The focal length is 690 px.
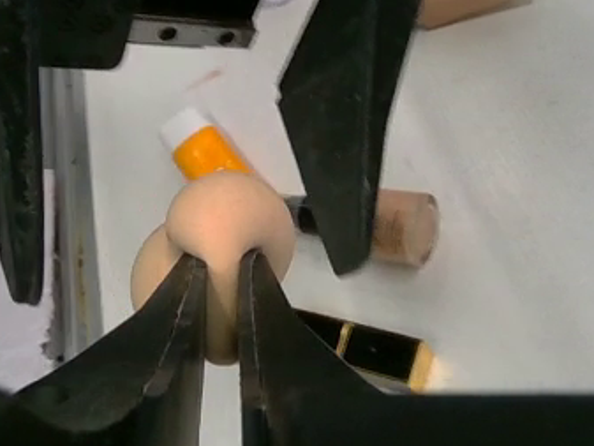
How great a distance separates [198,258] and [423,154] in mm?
273

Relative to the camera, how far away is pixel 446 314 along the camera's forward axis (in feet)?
1.132

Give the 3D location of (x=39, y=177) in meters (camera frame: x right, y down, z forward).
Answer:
(-0.056, -0.010, 0.148)

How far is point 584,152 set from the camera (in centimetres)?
35.8

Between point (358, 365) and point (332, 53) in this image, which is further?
point (358, 365)

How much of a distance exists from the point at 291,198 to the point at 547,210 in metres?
0.134

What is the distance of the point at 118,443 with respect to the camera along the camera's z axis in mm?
61

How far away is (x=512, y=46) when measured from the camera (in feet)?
1.338

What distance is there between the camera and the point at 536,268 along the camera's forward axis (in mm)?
339

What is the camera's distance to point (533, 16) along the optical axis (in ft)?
1.352

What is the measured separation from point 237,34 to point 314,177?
5.4 centimetres

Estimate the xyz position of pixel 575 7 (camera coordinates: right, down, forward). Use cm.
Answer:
(16.1, -12.5, 40.3)

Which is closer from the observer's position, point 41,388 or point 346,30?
point 41,388

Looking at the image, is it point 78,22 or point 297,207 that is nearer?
point 78,22

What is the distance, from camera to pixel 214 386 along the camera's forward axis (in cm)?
37.5

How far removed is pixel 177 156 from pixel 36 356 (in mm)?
156

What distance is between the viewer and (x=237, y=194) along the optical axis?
0.490 feet

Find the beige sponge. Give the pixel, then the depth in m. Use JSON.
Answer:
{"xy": [215, 223], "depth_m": 0.144}
